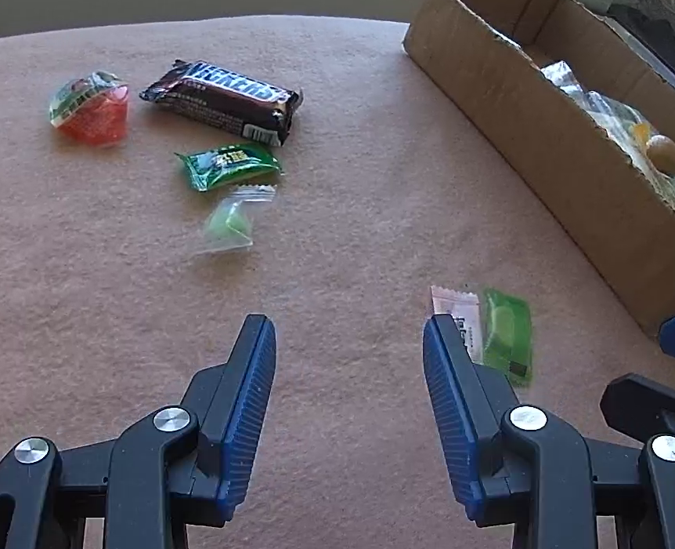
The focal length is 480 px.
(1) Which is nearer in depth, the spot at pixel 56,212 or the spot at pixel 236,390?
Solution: The spot at pixel 236,390.
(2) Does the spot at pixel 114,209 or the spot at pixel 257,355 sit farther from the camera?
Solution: The spot at pixel 114,209.
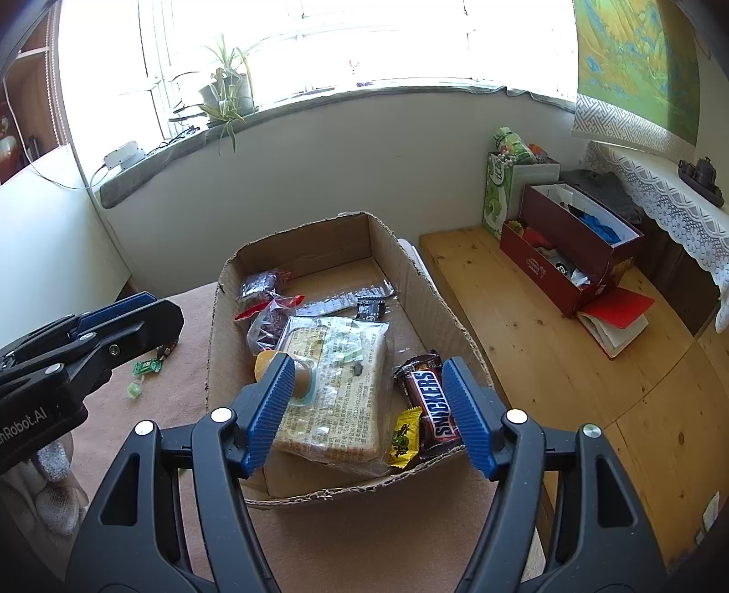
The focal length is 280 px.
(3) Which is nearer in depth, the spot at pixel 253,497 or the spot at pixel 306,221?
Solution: The spot at pixel 253,497.
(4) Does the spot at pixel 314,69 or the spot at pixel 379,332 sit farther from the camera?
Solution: The spot at pixel 314,69.
